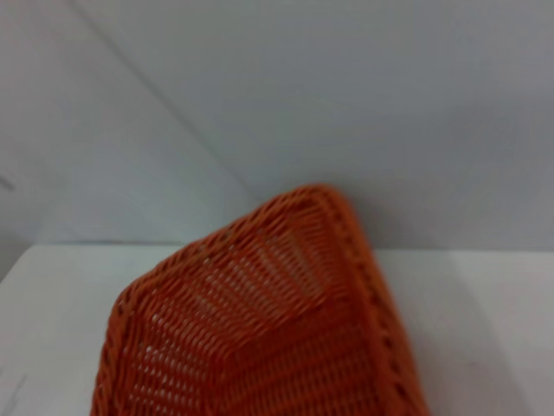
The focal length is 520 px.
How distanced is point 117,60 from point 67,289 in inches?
15.26

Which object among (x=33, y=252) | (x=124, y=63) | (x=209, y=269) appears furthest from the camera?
(x=33, y=252)

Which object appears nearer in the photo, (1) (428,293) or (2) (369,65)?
(2) (369,65)

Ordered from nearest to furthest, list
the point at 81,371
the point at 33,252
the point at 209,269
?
the point at 209,269 → the point at 81,371 → the point at 33,252

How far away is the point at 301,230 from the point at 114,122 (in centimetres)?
15.7

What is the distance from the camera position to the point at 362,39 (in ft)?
0.814

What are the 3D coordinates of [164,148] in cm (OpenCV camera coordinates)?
(-8.8, -4.5, 39.1)

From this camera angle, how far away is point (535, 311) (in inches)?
12.65

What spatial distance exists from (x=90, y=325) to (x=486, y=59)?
0.466 metres

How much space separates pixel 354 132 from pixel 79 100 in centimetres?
20.1

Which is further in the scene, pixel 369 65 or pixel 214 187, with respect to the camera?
pixel 214 187

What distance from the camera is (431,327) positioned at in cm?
35.2

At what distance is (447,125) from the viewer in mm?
277

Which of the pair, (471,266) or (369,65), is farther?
(471,266)

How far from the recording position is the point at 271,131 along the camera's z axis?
329 millimetres

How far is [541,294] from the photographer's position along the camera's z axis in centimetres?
32.6

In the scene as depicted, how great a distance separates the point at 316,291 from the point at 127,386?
0.149 m

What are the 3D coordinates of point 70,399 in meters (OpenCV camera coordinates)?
(-0.196, 0.176, 0.488)

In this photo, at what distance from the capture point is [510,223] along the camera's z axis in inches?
13.00

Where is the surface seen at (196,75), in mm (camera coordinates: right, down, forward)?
(-51, -78, 308)

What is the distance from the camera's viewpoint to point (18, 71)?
0.369m

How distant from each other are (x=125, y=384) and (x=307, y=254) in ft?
0.508

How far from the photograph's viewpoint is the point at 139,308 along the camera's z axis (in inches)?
15.90
